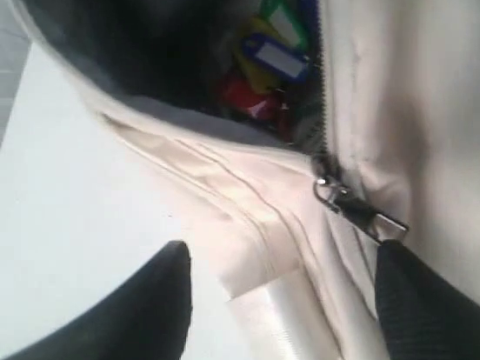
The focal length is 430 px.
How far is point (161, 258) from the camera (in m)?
0.104
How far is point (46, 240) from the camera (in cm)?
45.9
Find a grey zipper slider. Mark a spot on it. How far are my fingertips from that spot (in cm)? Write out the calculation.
Where the fingertips would meet: pixel (282, 271), depth ≈ 12.0 cm
Grey zipper slider: pixel (339, 198), depth ≈ 14.8 cm
Forward = object depth - fingertip depth = 14.8 - 12.0 = 2.8 cm
Right of the fingertips ≈ 2.0 cm
Down from the fingertips ≈ -1.7 cm
Distance = sqrt(forward^2 + right^2 + down^2) = sqrt(2.8^2 + 2.0^2 + (-1.7)^2) = 3.8 cm
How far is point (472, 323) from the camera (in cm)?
7.6
